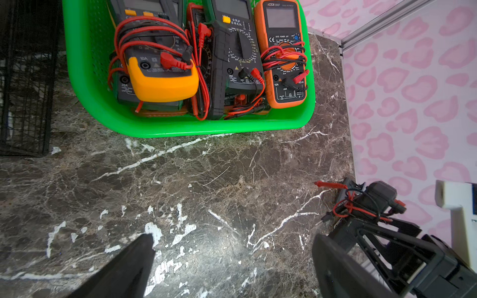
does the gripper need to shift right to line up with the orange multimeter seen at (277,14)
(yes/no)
yes
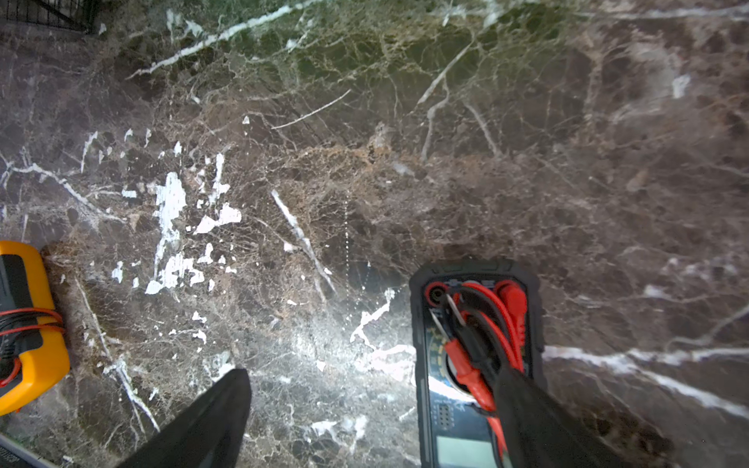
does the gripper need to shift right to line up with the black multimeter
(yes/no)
yes
